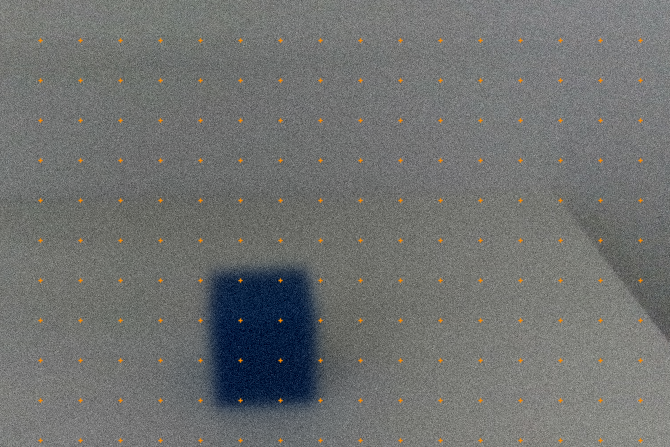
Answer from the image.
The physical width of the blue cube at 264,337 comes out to 5.0 cm.
